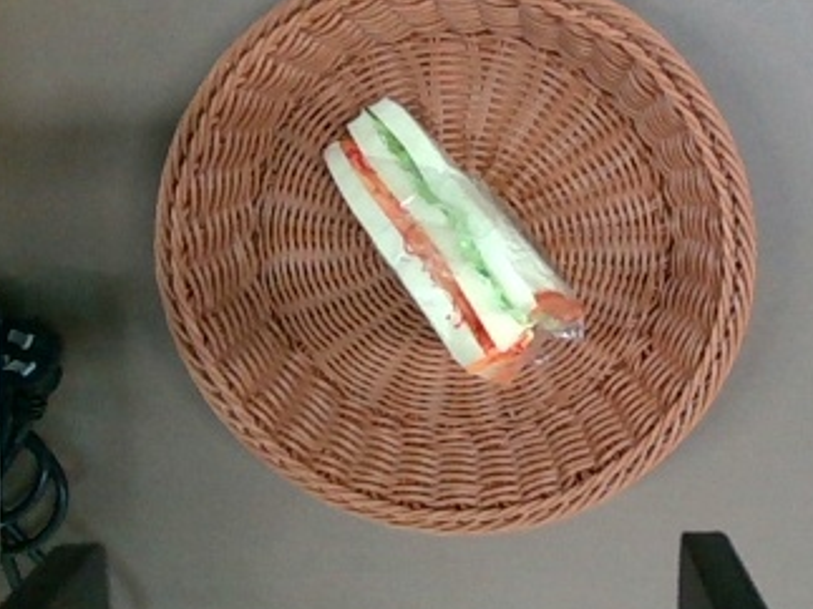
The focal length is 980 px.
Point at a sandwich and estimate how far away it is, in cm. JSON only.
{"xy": [451, 242], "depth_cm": 42.7}
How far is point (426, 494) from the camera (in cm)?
51.7
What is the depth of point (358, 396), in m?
0.539
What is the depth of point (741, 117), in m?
0.513
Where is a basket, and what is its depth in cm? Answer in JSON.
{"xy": [283, 325], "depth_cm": 53.1}
